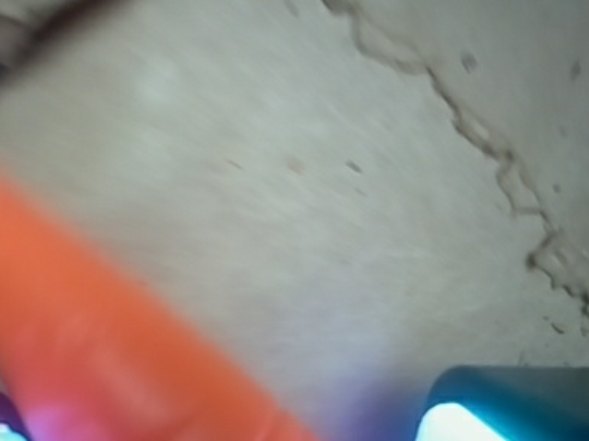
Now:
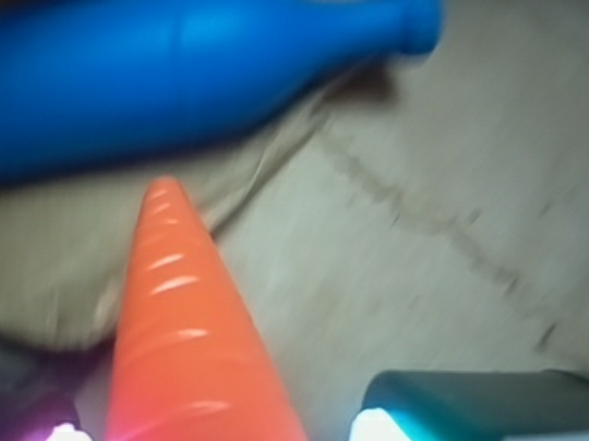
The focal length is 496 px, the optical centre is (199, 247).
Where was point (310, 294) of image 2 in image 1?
[205, 127]
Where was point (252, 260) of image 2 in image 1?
[129, 65]
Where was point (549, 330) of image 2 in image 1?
[548, 240]
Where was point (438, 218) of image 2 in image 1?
[415, 52]
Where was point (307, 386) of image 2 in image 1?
[174, 256]
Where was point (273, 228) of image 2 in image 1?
[169, 26]
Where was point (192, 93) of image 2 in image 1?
out of view
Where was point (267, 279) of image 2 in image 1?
[145, 96]
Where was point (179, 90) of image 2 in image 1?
out of view
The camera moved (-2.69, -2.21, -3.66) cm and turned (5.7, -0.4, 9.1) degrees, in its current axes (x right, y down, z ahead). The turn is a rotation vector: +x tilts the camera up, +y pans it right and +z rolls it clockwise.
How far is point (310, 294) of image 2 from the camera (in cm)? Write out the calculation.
Same point in image 1: (205, 127)
Lens distortion: small
Corrected for the turn = (205, 127) rotated by (-5.7, 0.4, -9.1) degrees = (193, 178)
Shift in x = 193 − 310 = -117 px
Pixels from centre = 193 − 199 = -6 px
Depth = (focal length × move right − pixels from centre × move ahead) / shift = (496 × (-2.69) − (-6) × (-3.66)) / (-117) = (-1334.24 − 21.96) / (-117) = -1356.2 / (-117) = 11.6 cm
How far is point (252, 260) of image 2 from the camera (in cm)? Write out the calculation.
Same point in image 1: (129, 65)
Lens distortion: small
Corrected for the turn = (129, 65) rotated by (-5.7, 0.4, -9.1) degrees = (111, 132)
Shift in x = 111 − 252 = -141 px
Pixels from centre = 111 − 199 = -88 px
Depth = (focal length × move right − pixels from centre × move ahead) / shift = (496 × (-2.69) − (-88) × (-3.66)) / (-141) = (-1334.24 − 322.08) / (-141) = -1656.32 / (-141) = 11.7 cm
